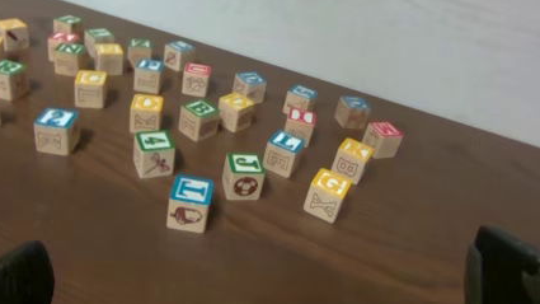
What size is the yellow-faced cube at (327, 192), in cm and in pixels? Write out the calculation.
Actual size ≈ 4.3 cm
Edges: (316, 217), (336, 173)
Apparent size = sqrt((336 - 316)^2 + (217 - 173)^2) = 48 px
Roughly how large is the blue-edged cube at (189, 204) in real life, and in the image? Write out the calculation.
Actual size ≈ 4.1 cm
Edges: (185, 230), (194, 177)
Apparent size = sqrt((194 - 185)^2 + (230 - 177)^2) = 54 px
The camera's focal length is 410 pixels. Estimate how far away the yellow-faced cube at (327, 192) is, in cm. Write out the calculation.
Depth = focal length * actual size / apparent size = 410 * 4.3 / 48 = 36.7 cm
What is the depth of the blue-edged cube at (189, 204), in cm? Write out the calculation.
Depth = focal length * actual size / apparent size = 410 * 4.1 / 54 = 31.1 cm
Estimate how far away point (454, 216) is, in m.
0.407
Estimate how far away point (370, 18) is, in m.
0.575
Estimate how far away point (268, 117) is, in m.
0.503
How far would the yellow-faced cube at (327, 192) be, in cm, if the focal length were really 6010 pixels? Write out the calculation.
Depth = focal length * actual size / apparent size = 6010 * 4.3 / 48 = 538.4 cm
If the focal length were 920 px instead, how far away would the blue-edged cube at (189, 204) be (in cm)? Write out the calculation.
Depth = focal length * actual size / apparent size = 920 * 4.1 / 54 = 69.9 cm
